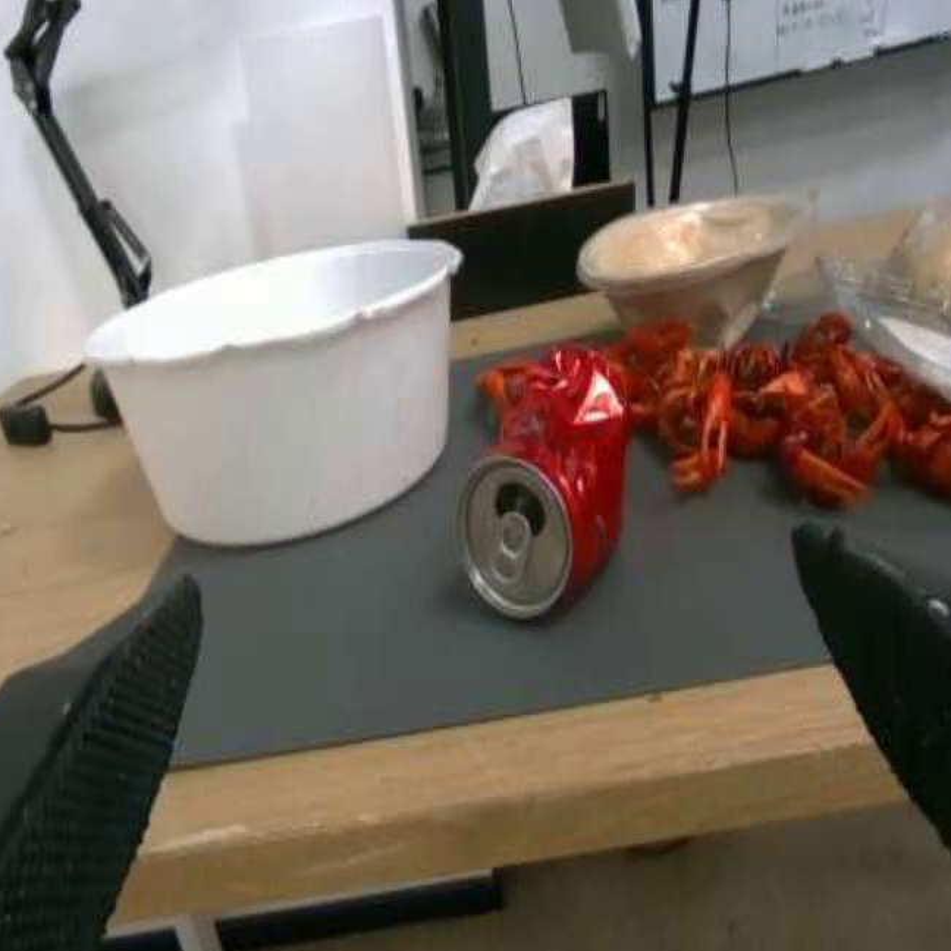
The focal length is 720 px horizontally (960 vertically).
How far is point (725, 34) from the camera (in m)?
2.356
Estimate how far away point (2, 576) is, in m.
0.430
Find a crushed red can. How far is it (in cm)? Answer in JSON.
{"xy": [543, 501], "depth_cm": 28.5}
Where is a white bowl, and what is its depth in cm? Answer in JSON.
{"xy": [279, 383], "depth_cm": 35.2}
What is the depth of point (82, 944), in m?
0.083
